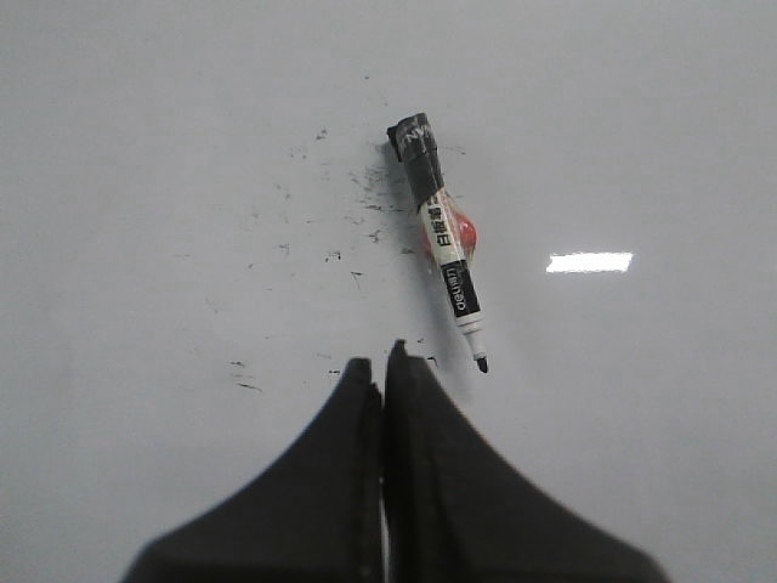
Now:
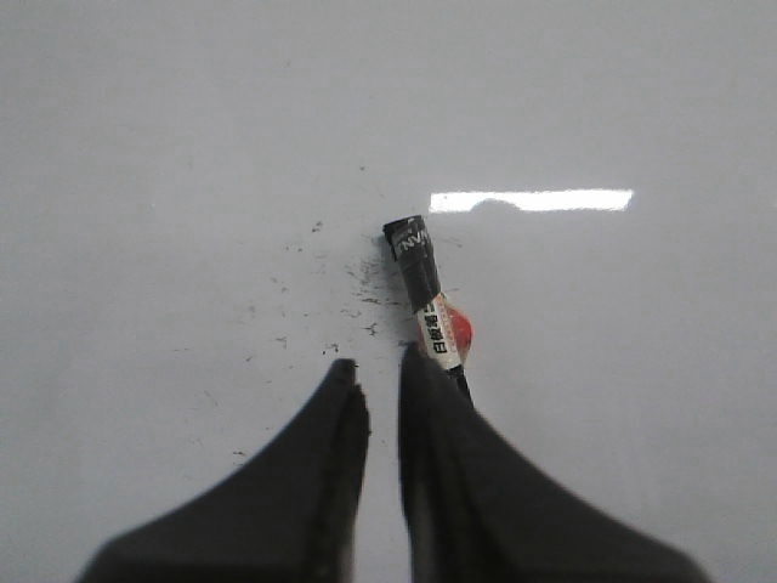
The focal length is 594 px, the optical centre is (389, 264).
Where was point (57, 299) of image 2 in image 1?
[61, 206]
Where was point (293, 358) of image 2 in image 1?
[295, 265]
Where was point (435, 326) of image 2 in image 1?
[438, 218]
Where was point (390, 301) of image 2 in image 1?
[393, 208]
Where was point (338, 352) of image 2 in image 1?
[340, 260]
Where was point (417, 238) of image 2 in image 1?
[420, 131]
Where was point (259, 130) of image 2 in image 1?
[266, 42]
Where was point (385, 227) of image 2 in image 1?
[389, 130]
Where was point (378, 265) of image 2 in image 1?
[382, 172]
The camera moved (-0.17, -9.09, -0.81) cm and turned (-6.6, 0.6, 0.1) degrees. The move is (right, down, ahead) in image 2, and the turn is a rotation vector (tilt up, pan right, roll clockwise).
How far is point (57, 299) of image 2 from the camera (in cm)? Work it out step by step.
Same point in image 1: (61, 206)
Lens distortion: small
Corrected for the turn = (61, 206) rotated by (6.6, -0.6, -0.1) degrees = (47, 136)
Parallax in y = 136 - 299 = -163 px
Pixels from centre = 136 - 264 = -128 px
Depth = (focal length × move down - pixels from centre × move ahead) / parallax = (594 × (-9.09) - (-128) × (-0.81)) / (-163) = (-5399.46 - 103.68) / (-163) = -5503.14 / (-163) = 33.8 cm
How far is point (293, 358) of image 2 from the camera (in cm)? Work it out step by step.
Same point in image 1: (295, 265)
Lens distortion: small
Corrected for the turn = (295, 265) rotated by (6.6, -0.6, -0.1) degrees = (288, 196)
Parallax in y = 196 - 358 = -162 px
Pixels from centre = 196 - 264 = -68 px
Depth = (focal length × move down - pixels from centre × move ahead) / parallax = (594 × (-9.09) - (-68) × (-0.81)) / (-162) = (-5399.46 - 55.08) / (-162) = -5454.54 / (-162) = 33.7 cm
